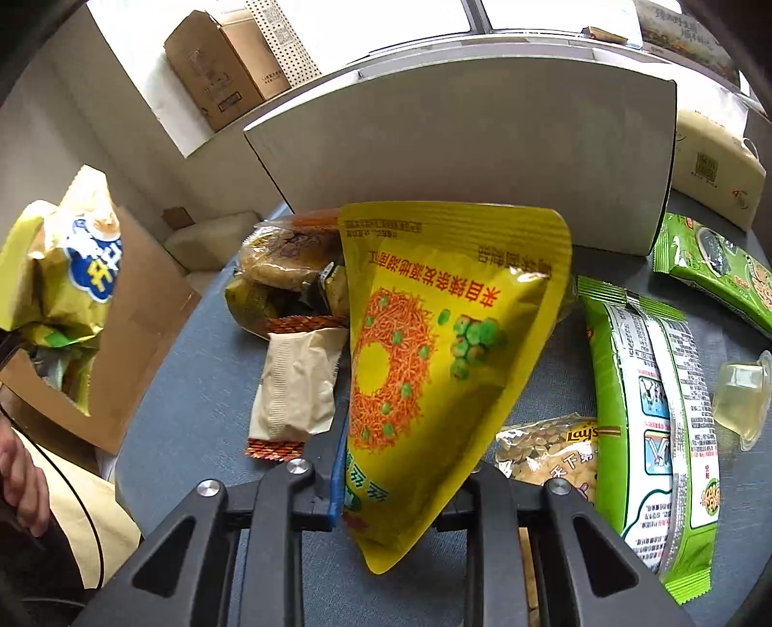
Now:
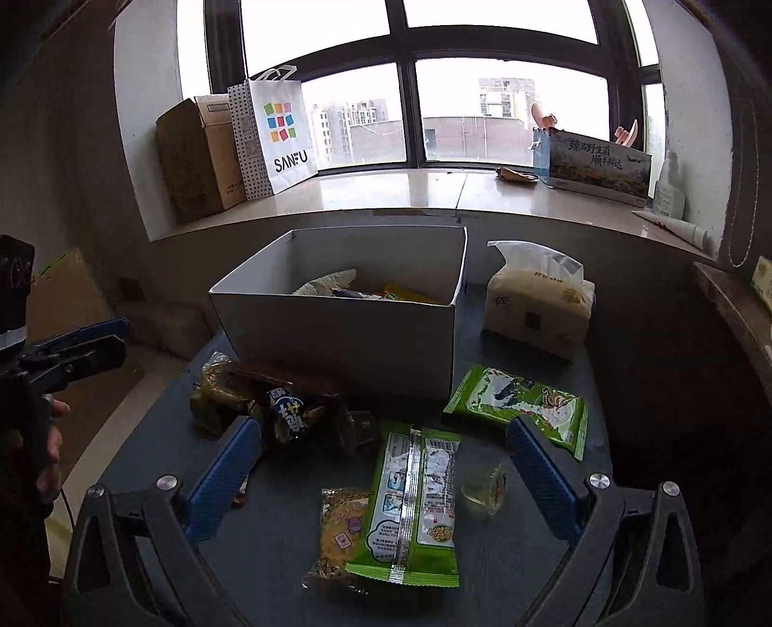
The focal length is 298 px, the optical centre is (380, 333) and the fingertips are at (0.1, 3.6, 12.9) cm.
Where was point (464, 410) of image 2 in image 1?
[684, 270]
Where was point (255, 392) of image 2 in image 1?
[331, 257]
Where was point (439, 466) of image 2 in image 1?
[690, 362]
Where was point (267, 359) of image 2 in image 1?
[344, 201]
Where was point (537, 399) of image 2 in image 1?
[746, 269]
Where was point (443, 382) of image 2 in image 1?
[648, 221]
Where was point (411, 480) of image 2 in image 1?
[670, 393]
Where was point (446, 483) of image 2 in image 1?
[704, 396]
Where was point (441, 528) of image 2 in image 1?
[713, 488]
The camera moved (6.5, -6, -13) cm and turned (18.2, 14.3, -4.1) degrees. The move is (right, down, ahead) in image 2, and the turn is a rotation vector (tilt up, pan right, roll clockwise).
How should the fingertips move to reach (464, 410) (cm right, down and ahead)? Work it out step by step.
In image 1: (684, 270)
Lens distortion: too large to triangulate
Depth ≈ 27.6 cm
Right of the camera ≈ 8.2 cm
Down from the camera ≈ 7.5 cm
From the fingertips = (right, down, depth) - fingertips = (8.2, 7.5, 27.6) - (0.1, 3.6, 12.9) = (8.1, 3.9, 14.7) cm
Would closing now pinch that exact spot? no
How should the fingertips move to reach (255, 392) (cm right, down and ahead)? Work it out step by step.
In image 1: (331, 257)
Lens distortion: too large to triangulate
Depth ≈ 31.3 cm
Right of the camera ≈ -14.3 cm
Down from the camera ≈ 6.7 cm
From the fingertips = (right, down, depth) - fingertips = (-14.3, 6.7, 31.3) - (0.1, 3.6, 12.9) = (-14.4, 3.1, 18.4) cm
Would closing now pinch that exact spot? no
